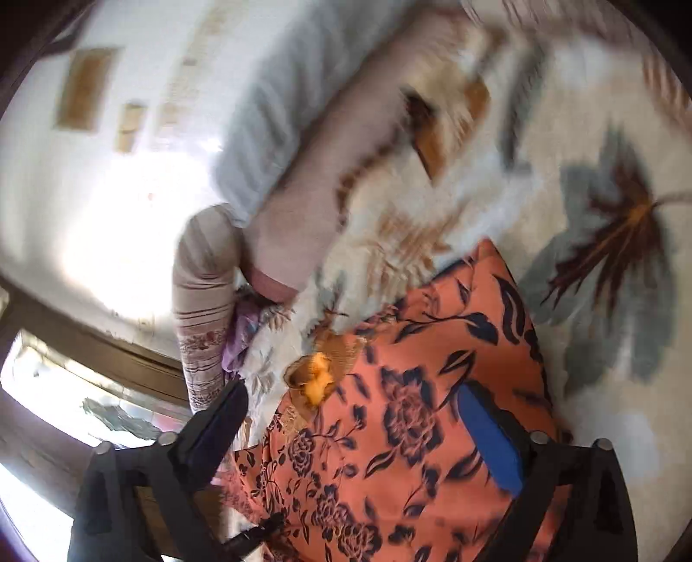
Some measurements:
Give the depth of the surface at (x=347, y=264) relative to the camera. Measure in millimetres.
374 mm
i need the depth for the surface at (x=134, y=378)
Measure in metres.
0.958 m
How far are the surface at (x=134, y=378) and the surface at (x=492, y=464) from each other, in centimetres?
146.4 cm
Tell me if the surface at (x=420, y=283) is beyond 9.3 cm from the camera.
yes
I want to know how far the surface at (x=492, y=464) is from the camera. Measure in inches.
2.8 in
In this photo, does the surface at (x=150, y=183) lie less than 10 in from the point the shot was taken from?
no
